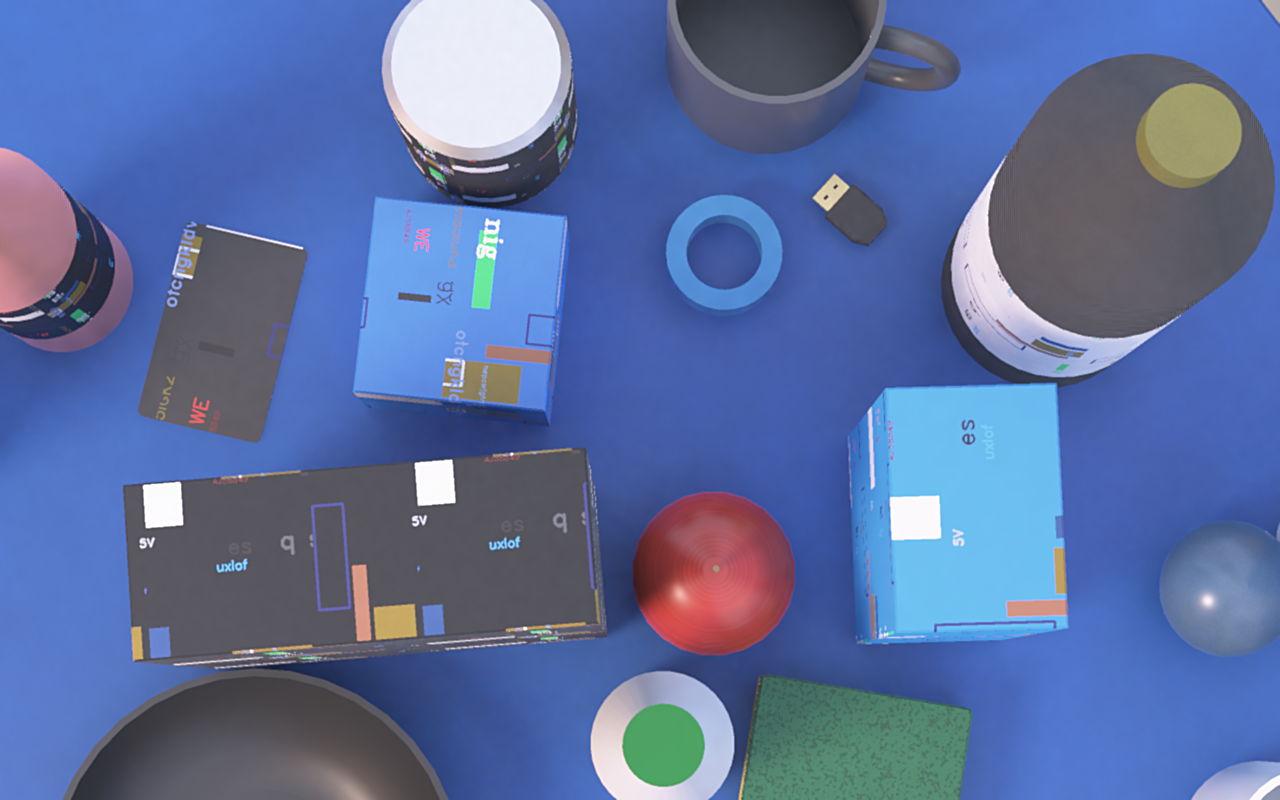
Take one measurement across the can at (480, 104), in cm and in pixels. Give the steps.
Physical span ≈ 7.4 cm
Endpoints: (389, 104), (575, 104)
Span in the image = 575 - 389 = 186 px
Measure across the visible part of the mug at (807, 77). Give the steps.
Physical span ≈ 12.0 cm
Endpoints: (668, 77), (958, 77)
Span in the image = 958 - 668 = 290 px
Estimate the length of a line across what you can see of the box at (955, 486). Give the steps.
Physical span ≈ 9.3 cm
Endpoints: (952, 386), (962, 640)
Span in the image = sqrt((962 - 952)^2 + (640 - 386)^2) = 254 px
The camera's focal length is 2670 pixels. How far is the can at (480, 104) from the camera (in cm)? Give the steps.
Depth = focal length * physical span / span in the image = 2670 * 7.4 / 186 = 106.2 cm
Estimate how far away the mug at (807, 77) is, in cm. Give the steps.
Depth = focal length * physical span / span in the image = 2670 * 12.0 / 290 = 110.5 cm
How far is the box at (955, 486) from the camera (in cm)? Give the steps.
Depth = focal length * physical span / span in the image = 2670 * 9.3 / 254 = 97.8 cm
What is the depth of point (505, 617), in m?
0.928
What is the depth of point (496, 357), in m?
1.077
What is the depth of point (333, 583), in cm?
92.9
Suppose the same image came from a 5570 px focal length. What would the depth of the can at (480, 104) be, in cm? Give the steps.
Depth = focal length * physical span / span in the image = 5570 * 7.4 / 186 = 221.6 cm
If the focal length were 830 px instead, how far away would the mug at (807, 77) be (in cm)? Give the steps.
Depth = focal length * physical span / span in the image = 830 * 12.0 / 290 = 34.3 cm
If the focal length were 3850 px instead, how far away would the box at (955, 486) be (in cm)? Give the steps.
Depth = focal length * physical span / span in the image = 3850 * 9.3 / 254 = 141.0 cm
